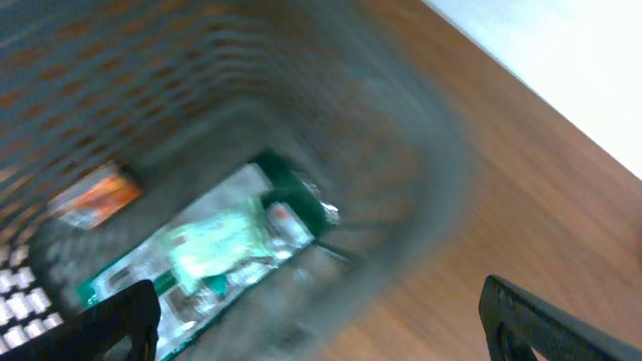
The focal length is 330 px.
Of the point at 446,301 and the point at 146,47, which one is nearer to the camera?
the point at 146,47

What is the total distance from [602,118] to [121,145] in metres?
0.674

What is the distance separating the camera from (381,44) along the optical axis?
20.6 centimetres

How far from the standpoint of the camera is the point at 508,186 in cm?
50.1

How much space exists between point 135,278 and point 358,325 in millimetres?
290

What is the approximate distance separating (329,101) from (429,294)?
1.039 feet

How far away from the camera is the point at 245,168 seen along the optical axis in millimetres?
432

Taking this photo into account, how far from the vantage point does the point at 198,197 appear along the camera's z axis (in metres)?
0.424

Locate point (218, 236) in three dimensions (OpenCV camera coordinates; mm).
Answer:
(-120, 64, 378)

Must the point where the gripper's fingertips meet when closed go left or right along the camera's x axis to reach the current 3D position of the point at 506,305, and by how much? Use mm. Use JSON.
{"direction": "right", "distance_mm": 48}

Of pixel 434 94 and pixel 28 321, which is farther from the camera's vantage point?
pixel 28 321

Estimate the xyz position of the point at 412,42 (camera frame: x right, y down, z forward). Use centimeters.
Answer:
(15.3, -23.2, 54.3)

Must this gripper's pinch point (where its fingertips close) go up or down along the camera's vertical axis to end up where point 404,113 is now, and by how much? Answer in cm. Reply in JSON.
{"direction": "up", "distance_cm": 7.9}

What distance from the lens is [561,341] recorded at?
65 millimetres

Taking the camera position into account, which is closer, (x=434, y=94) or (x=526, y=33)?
(x=434, y=94)

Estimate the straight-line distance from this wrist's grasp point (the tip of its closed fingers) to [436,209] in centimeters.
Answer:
12.0

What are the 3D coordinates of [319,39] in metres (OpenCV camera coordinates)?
(-0.002, -0.107, 0.245)

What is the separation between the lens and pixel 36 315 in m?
0.352

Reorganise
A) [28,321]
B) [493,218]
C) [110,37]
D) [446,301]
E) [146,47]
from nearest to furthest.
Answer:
[110,37] < [146,47] < [28,321] < [446,301] < [493,218]

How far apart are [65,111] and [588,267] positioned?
0.689 metres

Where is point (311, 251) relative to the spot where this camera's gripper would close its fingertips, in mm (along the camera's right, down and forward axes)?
(-12, 56, 320)

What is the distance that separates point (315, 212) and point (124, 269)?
0.244m

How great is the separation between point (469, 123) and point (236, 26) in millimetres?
381

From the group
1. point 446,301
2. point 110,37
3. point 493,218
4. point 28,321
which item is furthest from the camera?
point 493,218

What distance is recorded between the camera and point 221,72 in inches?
15.36

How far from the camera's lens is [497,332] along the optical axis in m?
0.087

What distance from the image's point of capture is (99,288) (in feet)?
1.277
